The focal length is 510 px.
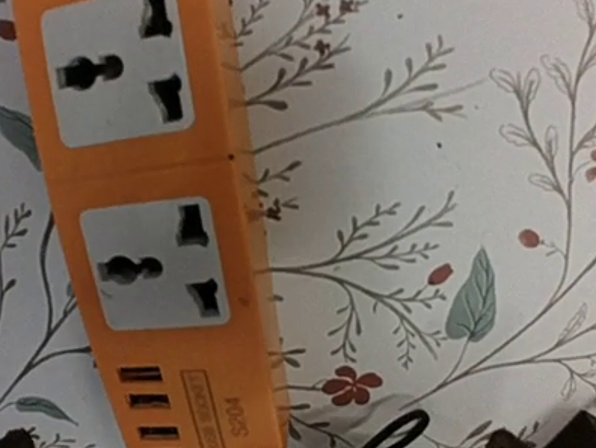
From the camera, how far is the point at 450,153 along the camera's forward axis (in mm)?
143

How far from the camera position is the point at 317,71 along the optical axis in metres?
0.137

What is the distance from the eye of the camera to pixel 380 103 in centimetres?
13.9

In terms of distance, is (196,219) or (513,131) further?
(513,131)

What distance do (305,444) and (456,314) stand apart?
7.3cm

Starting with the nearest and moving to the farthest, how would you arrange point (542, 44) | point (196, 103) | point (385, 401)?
point (196, 103)
point (542, 44)
point (385, 401)

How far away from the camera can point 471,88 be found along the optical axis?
137 mm

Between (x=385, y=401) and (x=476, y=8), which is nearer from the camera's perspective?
(x=476, y=8)

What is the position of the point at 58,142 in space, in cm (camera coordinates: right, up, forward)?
(-5.7, 1.9, 11.3)

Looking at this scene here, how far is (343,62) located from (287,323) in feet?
0.268

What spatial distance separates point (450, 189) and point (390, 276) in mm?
32

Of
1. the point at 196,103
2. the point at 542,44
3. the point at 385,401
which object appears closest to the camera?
the point at 196,103

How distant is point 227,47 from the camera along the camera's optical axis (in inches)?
4.62

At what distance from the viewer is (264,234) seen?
0.499 feet

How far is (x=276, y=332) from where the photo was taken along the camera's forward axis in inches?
6.09

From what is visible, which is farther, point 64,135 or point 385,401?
point 385,401

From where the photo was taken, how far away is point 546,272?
0.155 m

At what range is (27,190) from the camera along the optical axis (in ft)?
0.490

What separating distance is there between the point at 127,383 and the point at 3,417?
3.79 inches

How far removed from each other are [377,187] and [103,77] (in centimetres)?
8.1

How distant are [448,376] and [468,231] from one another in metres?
0.053

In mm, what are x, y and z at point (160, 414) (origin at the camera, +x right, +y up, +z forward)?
(-39, -55, 138)

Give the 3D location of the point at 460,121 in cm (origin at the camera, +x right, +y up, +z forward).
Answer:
(4.7, 2.9, 14.0)
